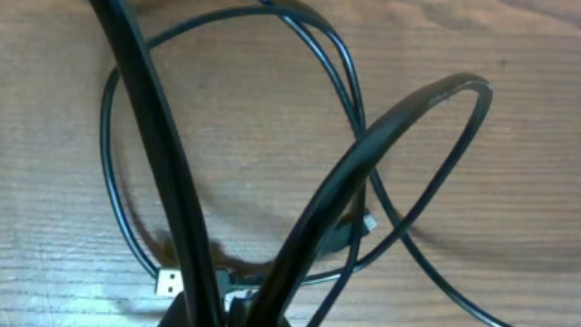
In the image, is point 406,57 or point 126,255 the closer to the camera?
point 126,255

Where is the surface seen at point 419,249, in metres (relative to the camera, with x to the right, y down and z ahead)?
(0.067, 0.045, 0.269)

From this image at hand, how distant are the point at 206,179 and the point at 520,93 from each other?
0.178 meters

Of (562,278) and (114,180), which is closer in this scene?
(114,180)

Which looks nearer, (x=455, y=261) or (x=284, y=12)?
(x=284, y=12)

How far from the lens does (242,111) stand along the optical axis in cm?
23.9

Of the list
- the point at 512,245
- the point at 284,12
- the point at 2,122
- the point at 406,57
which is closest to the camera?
the point at 2,122

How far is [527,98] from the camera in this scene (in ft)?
0.930

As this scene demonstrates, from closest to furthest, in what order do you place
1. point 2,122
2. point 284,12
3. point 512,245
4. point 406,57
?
point 2,122
point 284,12
point 406,57
point 512,245

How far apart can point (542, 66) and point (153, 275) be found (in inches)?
9.30

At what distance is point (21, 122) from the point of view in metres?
0.210

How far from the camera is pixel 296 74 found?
24.6 centimetres

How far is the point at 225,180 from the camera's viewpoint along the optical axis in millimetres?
238

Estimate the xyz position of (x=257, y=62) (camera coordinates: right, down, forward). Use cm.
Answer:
(-1.7, -5.0, 24.0)

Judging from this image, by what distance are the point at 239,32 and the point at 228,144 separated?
0.056m

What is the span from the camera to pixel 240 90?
238mm

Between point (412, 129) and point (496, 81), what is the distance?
56mm

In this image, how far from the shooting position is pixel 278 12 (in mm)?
241

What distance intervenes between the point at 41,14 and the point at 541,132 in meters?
0.268

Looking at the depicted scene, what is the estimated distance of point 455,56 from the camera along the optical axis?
0.270m

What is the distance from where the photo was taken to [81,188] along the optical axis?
8.63 inches

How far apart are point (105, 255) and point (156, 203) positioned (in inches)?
1.36

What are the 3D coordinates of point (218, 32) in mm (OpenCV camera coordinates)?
(-36, -64, 234)
